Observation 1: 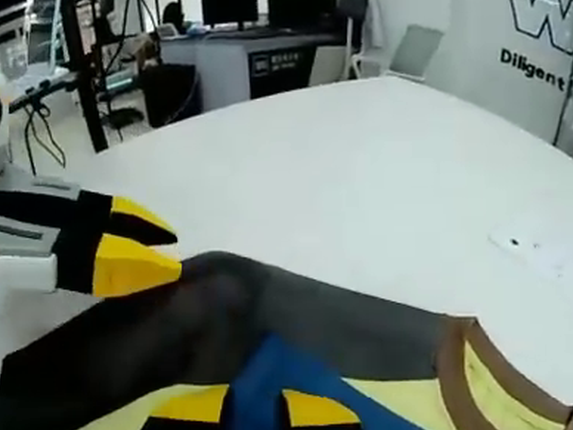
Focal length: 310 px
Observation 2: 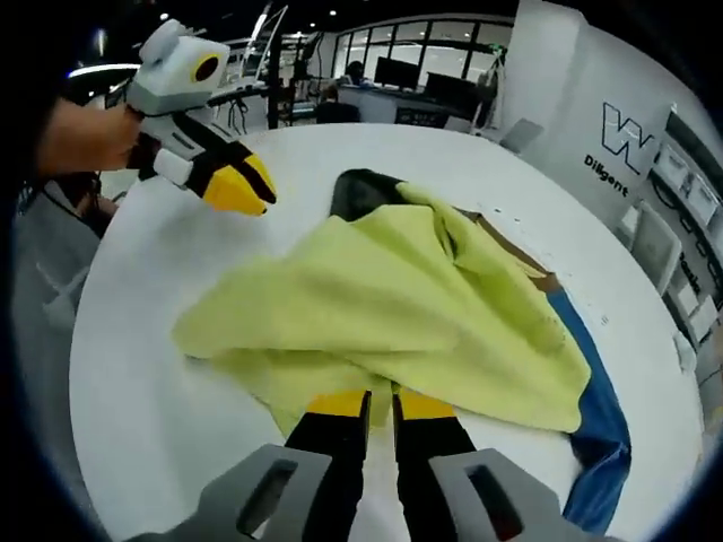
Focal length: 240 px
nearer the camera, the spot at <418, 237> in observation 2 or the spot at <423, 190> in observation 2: The spot at <418, 237> in observation 2
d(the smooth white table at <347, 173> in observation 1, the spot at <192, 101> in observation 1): 222.9cm
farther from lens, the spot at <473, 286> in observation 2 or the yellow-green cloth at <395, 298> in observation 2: The spot at <473, 286> in observation 2
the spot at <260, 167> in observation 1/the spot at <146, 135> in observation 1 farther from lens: The spot at <146, 135> in observation 1
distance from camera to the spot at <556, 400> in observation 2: 12.7cm
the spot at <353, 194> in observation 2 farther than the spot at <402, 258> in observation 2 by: 6.0cm
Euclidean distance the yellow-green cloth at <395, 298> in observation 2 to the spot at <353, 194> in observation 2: 14.4cm
